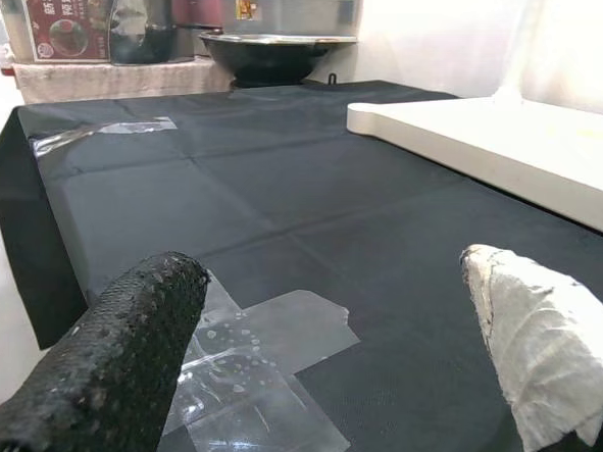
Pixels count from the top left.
[request] Can you tell if the spot at [214, 207] is more than 0.7 metres away from the camera?
(A) Yes (B) No
[reply] (B)
[request] Which is the more distant of the spot at [258, 155] and the spot at [573, 219]?
(A) the spot at [573, 219] (B) the spot at [258, 155]
[reply] (B)
[request] What distance separates the spot at [590, 354] from the camera?
(A) 0.06 metres (B) 0.01 metres (C) 0.03 metres (D) 0.02 metres
[reply] (A)
[request] Estimate depth: the spot at [210, 314].
(A) 0.23 metres (B) 0.12 metres
[reply] (A)
[request] Find the depth of the spot at [68, 230].
(A) 0.70 metres (B) 0.32 metres
[reply] (B)
[request] In this picture, how far from the camera is the spot at [55, 45]?
(A) 1.00 metres (B) 2.00 metres
[reply] (A)
[request] Estimate the true distance between the spot at [590, 354] and the spot at [214, 207].
(A) 0.32 metres (B) 0.13 metres (C) 0.20 metres (D) 0.51 metres
[reply] (A)
